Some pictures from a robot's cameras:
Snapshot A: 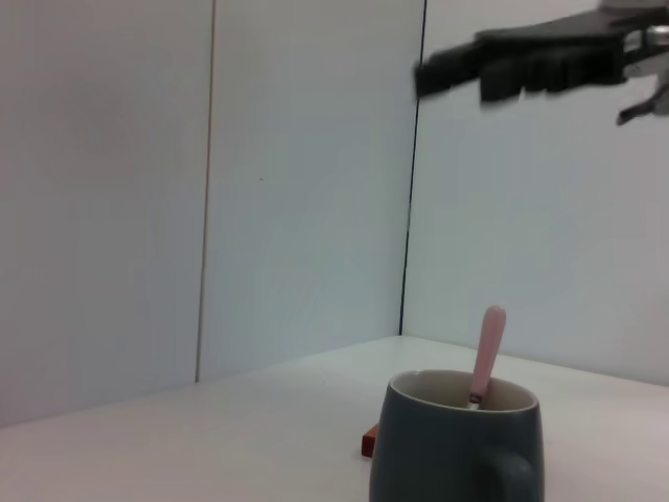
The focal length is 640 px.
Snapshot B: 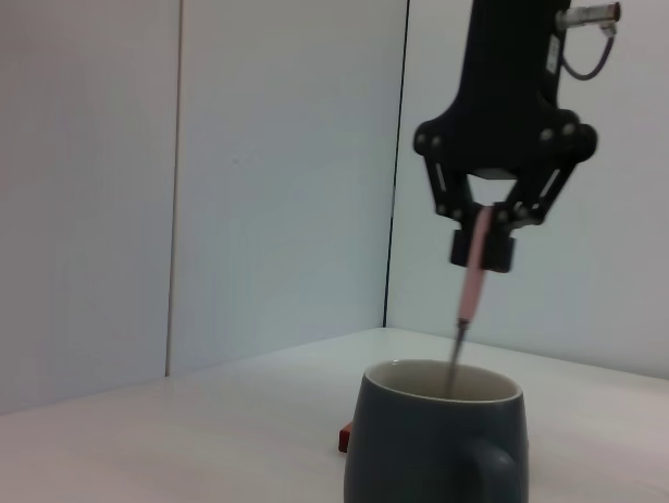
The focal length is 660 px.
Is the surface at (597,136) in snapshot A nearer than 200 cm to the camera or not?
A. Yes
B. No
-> A.
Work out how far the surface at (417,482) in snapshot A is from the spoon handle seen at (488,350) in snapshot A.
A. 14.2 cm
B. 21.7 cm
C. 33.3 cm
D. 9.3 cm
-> D.
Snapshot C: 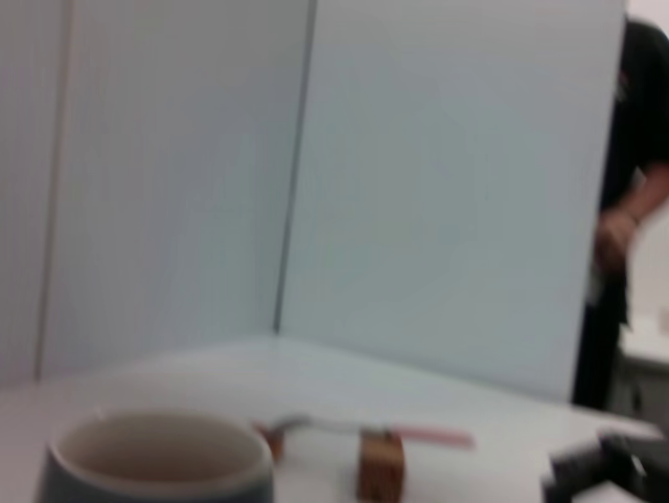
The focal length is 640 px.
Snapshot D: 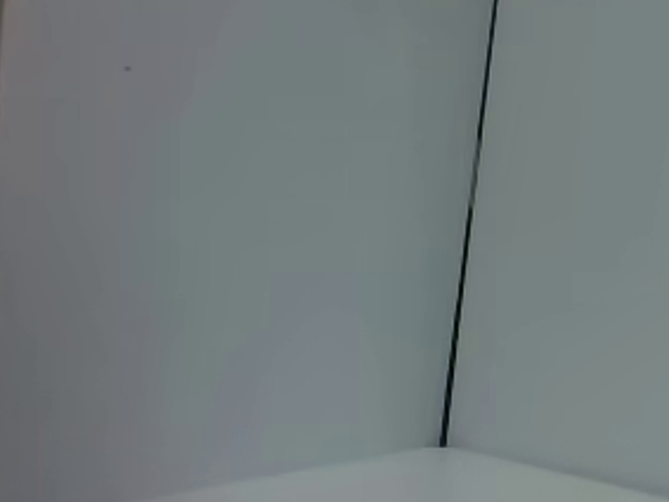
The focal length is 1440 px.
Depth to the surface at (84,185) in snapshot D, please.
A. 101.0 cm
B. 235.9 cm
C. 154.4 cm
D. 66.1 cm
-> D.
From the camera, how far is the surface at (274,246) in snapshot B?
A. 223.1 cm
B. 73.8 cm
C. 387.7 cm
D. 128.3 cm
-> B.
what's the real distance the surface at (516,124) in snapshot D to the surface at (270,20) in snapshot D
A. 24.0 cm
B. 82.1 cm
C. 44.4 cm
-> A.
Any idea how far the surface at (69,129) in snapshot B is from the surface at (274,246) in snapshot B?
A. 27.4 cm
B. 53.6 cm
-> A.
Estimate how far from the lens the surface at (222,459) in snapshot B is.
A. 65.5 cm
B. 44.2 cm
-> B.
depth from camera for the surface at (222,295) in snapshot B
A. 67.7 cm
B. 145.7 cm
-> A.
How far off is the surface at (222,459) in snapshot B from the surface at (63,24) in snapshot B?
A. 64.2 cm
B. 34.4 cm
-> B.
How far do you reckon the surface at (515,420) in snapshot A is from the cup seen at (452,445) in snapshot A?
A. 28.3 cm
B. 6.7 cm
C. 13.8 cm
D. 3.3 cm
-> D.
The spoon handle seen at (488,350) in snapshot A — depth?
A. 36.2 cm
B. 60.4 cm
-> A.
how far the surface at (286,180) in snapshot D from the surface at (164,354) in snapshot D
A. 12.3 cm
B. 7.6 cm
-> A.
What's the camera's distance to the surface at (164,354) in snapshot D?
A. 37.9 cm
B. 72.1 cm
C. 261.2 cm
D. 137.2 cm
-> B.
